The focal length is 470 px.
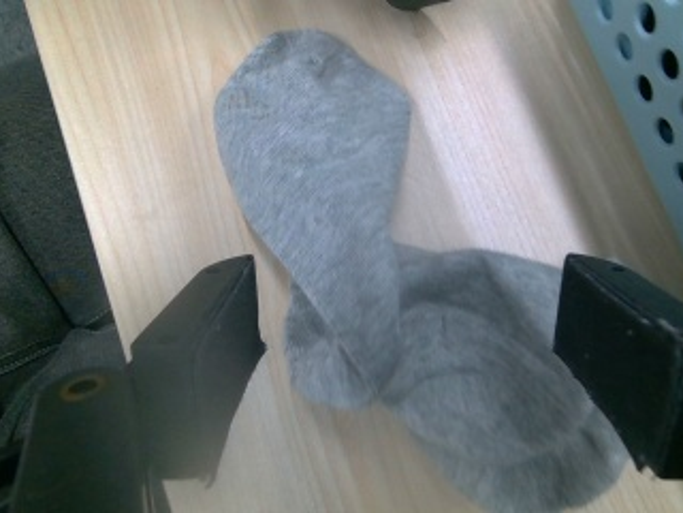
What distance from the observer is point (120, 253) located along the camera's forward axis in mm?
186

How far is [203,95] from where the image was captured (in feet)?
0.617

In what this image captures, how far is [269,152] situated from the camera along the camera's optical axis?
0.552 feet

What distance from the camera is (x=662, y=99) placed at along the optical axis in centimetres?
13.2

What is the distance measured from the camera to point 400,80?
0.176 metres

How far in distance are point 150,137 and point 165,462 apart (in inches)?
5.94

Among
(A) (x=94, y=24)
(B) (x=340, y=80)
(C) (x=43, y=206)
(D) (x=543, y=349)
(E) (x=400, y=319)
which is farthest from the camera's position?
(C) (x=43, y=206)

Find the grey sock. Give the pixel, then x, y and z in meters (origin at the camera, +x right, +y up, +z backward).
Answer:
[374, 321], at (0.011, -0.020, -0.145)

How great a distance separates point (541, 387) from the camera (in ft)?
0.434

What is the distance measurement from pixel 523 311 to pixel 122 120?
0.169 metres

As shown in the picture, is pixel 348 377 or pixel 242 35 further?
pixel 242 35

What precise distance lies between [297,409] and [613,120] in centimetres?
15.5

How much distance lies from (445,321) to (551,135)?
79 mm

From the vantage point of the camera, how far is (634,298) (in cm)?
7.5

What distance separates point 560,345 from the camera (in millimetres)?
97

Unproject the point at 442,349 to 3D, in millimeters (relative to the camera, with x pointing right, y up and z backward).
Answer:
(33, -30, -149)

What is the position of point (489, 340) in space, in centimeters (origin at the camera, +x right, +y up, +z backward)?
(4.7, -2.7, -14.5)
